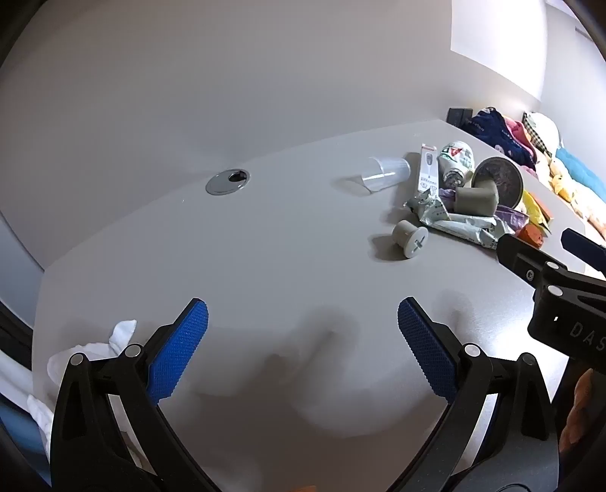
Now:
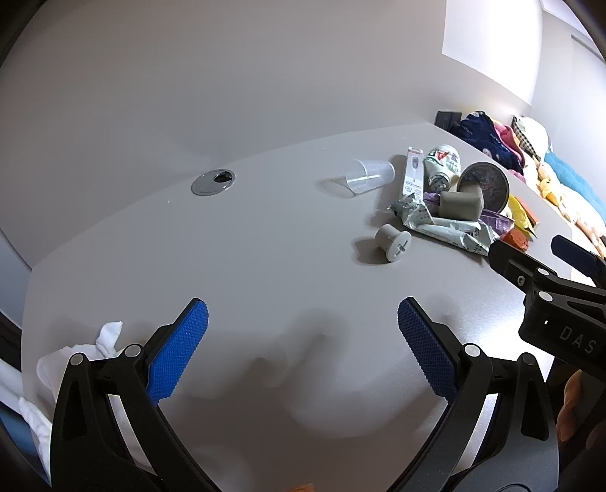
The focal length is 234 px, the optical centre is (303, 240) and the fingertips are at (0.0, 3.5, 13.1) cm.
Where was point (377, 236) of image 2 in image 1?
[394, 233]
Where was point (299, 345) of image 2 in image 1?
[308, 342]
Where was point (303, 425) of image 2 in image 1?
[311, 424]
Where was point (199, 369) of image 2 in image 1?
[207, 367]
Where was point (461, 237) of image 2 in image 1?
[477, 233]
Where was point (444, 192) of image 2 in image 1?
[458, 188]
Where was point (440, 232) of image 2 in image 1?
[456, 228]
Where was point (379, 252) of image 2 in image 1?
[396, 248]
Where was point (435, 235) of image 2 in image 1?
[451, 231]
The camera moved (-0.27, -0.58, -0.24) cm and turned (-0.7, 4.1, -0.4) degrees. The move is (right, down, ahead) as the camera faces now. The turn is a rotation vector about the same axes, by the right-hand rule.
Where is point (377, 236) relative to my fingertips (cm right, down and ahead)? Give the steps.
In image 1: (394, 233)
Lens distortion: small
Without the rotation = (394, 233) rotated by (0.7, -4.1, 0.4) degrees = (375, 231)
Shift in y = 231 − 236 = -5 px, too small to triangulate
Depth by eye ≈ 21.4 cm
Right of the camera ≈ 7.0 cm
Down from the camera ≈ -0.4 cm
From the fingertips = (right, down, depth) − fingertips = (7.0, -0.4, 21.4) − (0.0, 3.5, 13.1) = (7.0, -3.9, 8.3) cm
Between the fingers? no
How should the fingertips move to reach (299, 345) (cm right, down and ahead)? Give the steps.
In image 1: (308, 342)
Lens distortion: small
Without the rotation = (308, 342) rotated by (0.7, -4.1, 0.4) degrees = (291, 339)
Shift in x = 291 − 299 = -8 px, too small to triangulate
Depth by eye ≈ 15.9 cm
Right of the camera ≈ -0.4 cm
Down from the camera ≈ 7.7 cm
From the fingertips = (right, down, depth) − fingertips = (-0.4, 7.7, 15.9) − (0.0, 3.5, 13.1) = (-0.4, 4.2, 2.8) cm
Between the fingers? no
